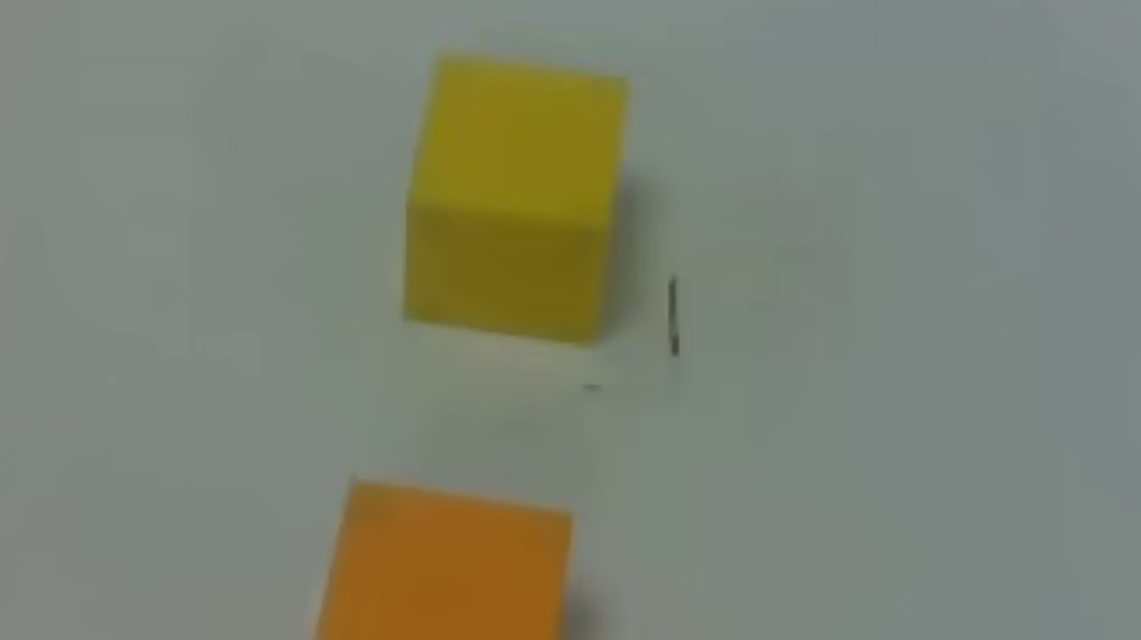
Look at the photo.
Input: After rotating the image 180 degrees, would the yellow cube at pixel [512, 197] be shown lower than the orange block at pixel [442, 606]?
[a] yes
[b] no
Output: [a] yes
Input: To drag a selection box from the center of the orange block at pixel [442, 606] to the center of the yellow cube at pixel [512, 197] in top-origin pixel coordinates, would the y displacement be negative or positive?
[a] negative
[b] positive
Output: [a] negative
